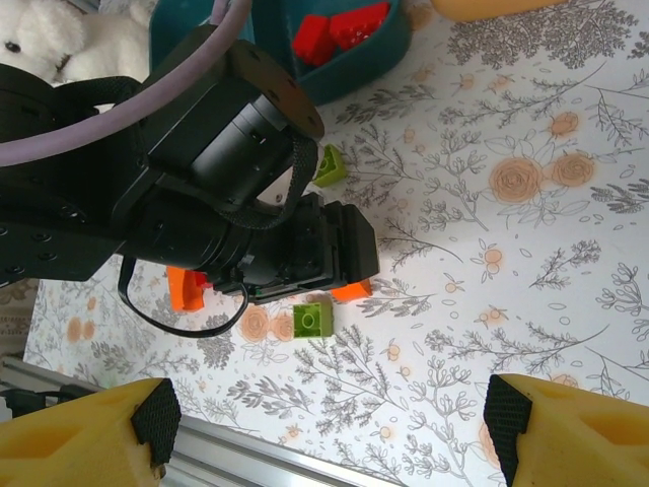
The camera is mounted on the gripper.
Q1. How wide does the green brick @ 311,319 measure, in cm? Round it. Leave out the unit.
A1. 4

Q2. Please work out how wide the red lego @ 314,46 is. (in cm) Round it. Leave out the unit.
A2. 4

